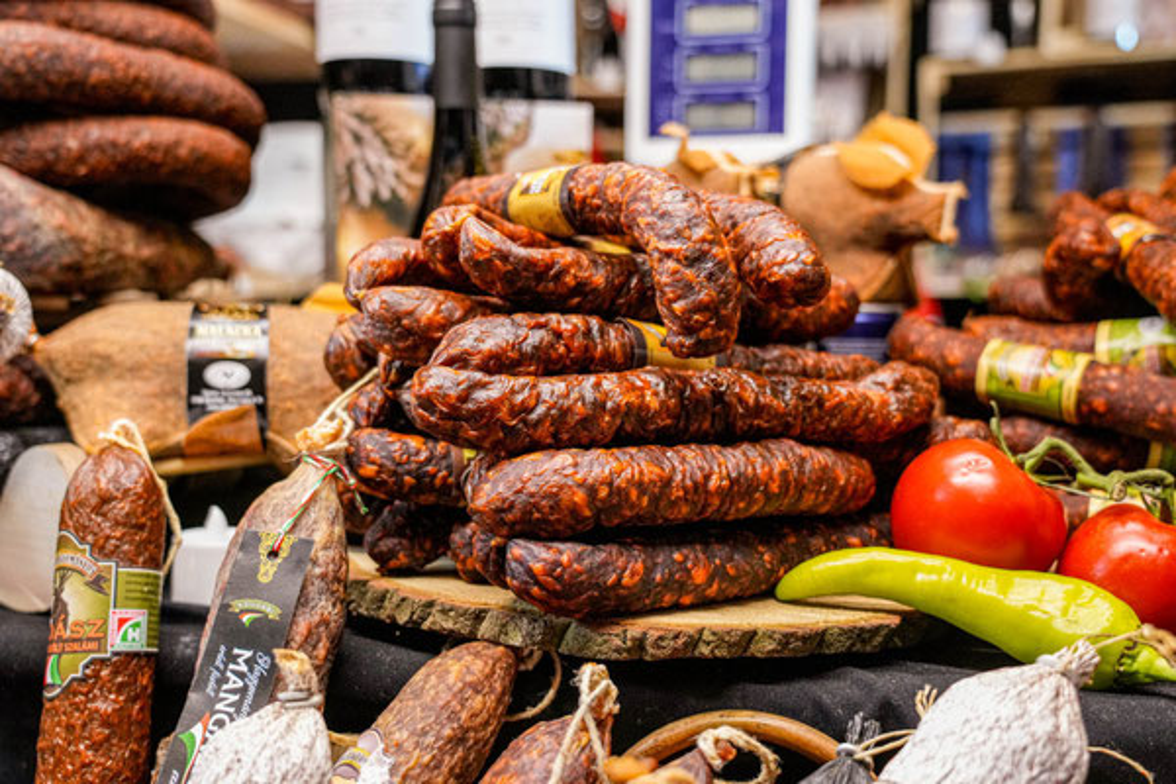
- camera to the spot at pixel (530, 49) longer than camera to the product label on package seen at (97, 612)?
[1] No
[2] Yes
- [2]
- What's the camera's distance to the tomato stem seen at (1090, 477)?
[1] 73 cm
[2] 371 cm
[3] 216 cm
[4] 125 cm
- [1]
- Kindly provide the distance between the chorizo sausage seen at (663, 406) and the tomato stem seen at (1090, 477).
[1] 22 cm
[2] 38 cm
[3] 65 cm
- [1]
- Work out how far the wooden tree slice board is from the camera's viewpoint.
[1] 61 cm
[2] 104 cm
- [1]
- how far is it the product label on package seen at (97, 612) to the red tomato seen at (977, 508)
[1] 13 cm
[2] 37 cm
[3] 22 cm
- [2]
